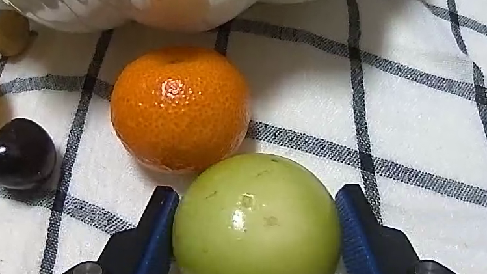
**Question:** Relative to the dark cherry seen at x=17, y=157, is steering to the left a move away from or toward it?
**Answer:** toward

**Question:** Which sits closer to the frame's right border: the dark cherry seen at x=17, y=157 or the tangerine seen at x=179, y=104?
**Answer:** the tangerine

